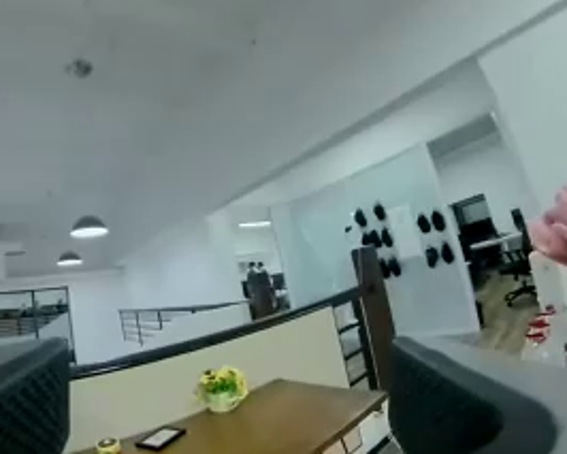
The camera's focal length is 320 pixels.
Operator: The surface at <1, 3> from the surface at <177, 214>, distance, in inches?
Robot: 127.0 inches
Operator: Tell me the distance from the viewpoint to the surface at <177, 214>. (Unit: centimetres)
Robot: 429.6 centimetres
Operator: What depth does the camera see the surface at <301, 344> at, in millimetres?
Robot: 1711 millimetres
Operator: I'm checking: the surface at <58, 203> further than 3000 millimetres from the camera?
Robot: Yes
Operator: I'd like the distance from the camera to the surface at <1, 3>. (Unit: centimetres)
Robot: 157.9 centimetres
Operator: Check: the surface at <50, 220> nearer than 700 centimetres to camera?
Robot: Yes
